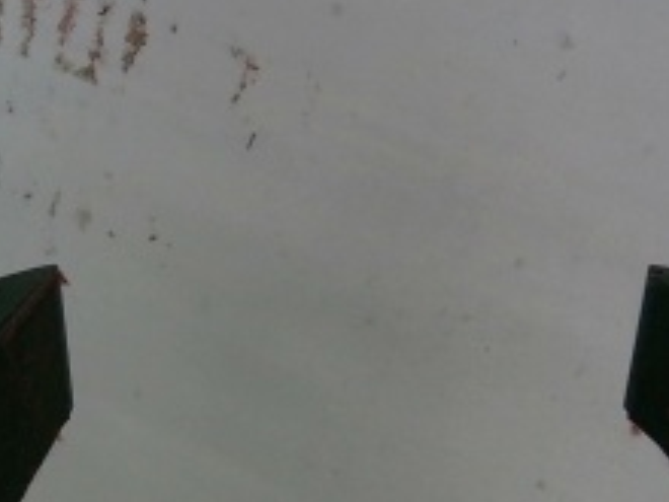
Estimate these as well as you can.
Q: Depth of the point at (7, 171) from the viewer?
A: 19.0 cm
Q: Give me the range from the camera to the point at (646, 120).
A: 16.8 cm
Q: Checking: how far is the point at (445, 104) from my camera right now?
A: 17.3 cm
